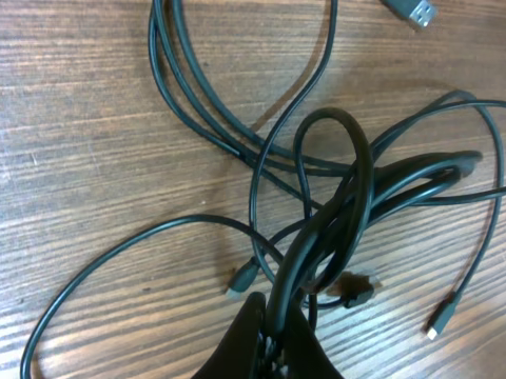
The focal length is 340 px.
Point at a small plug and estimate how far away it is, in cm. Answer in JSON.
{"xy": [242, 279], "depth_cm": 17.7}
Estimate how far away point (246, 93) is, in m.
0.17
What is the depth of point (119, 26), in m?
0.14
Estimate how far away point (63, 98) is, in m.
0.13
